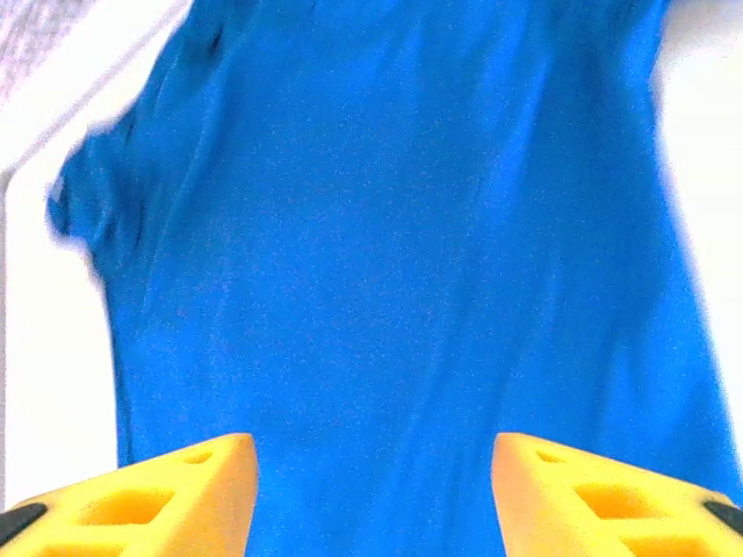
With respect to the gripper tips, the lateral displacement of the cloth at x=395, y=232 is 0.013 metres to the right.
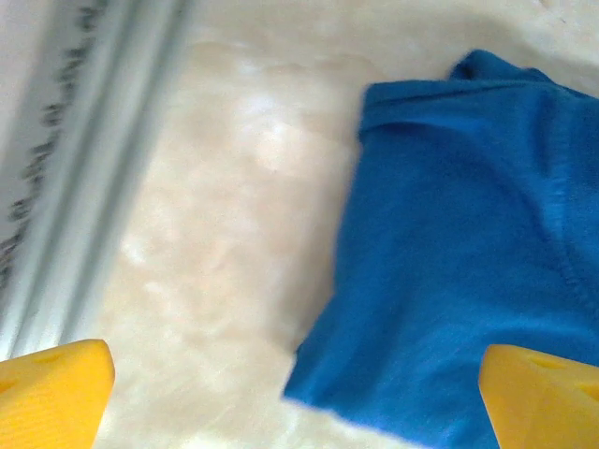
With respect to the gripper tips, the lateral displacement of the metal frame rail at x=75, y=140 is 0.111 metres to the left.
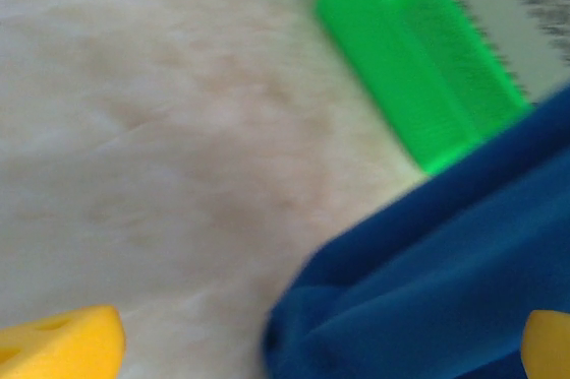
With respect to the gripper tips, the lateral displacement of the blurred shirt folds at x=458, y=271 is 0.044 metres to the right.
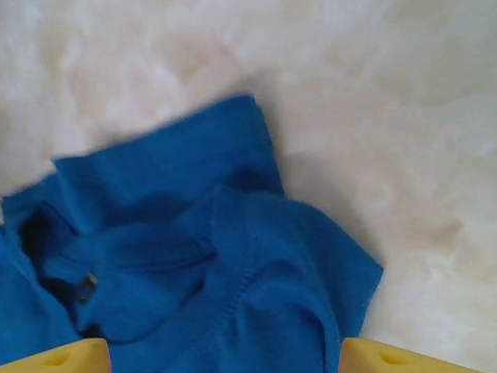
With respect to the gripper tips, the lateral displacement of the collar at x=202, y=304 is 0.009 metres to the left.
